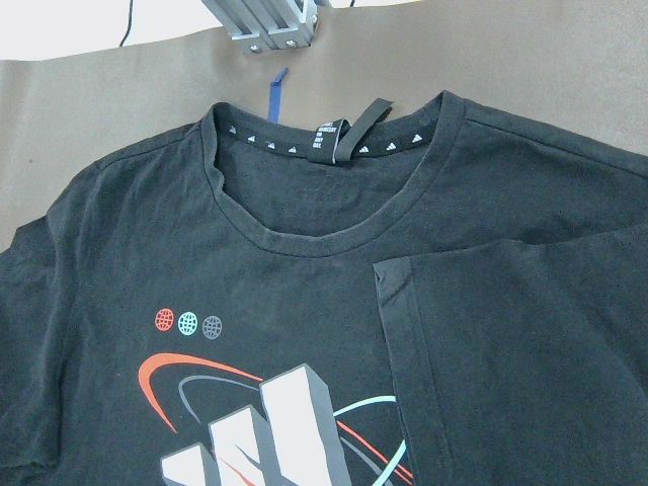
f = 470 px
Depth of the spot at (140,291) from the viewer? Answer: 390 millimetres
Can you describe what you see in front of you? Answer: A dark T-shirt is spread out on a brownish-grey surface, with part of it folded over the front on the right. Its chest has a graphic of three slanted white bars with curved lines around them and three small globes above. A grey metallic-looking part shows at the top edge of the view.
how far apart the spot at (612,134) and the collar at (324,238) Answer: 194 millimetres
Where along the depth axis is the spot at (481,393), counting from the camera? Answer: 277 millimetres
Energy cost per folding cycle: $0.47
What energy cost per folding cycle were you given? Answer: $0.47 per cycle
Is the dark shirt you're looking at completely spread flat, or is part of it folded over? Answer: Part of it is folded over the front on the right side.
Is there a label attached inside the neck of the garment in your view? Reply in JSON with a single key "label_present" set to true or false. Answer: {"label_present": true}
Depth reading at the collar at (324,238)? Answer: 336 millimetres
